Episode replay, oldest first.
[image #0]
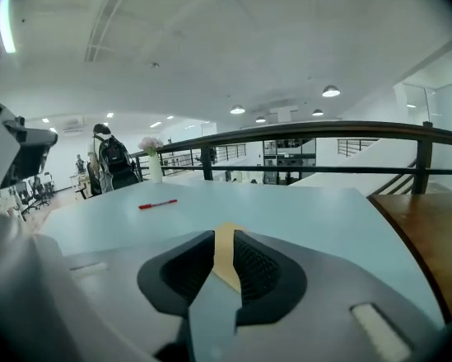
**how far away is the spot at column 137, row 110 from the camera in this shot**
2.74 m

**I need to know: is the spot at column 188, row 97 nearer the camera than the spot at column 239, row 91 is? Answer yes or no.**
Yes

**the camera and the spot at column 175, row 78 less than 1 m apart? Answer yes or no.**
No

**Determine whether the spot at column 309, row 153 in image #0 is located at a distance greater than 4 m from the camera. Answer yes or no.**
Yes

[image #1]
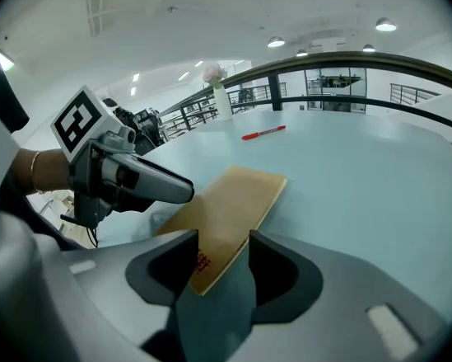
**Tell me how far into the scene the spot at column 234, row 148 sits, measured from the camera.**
0.33 m

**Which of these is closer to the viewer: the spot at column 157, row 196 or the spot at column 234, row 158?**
The spot at column 157, row 196

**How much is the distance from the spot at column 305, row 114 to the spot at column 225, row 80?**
0.73 m

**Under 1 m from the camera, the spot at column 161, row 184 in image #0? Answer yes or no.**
Yes

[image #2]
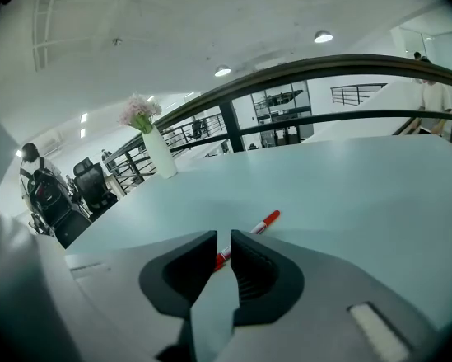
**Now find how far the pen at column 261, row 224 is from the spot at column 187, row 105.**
0.67 m

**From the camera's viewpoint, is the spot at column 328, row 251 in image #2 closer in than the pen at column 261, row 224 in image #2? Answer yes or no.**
Yes

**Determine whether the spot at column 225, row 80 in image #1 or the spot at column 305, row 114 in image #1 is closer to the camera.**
The spot at column 305, row 114 in image #1

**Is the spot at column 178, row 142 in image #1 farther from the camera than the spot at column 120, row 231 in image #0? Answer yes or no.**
Yes

